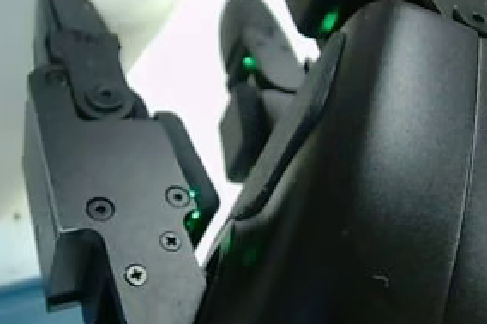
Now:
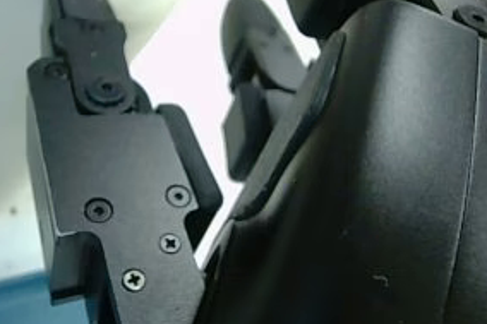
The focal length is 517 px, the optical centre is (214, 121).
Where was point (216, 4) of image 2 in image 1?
[215, 4]
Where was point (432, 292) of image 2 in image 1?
on the gripper
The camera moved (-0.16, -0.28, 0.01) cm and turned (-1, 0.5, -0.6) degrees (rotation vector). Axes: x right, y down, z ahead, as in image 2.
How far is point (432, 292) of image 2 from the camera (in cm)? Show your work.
Same point in image 1: it moves with the camera, so can't triangulate
Depth ≈ 5.5 cm
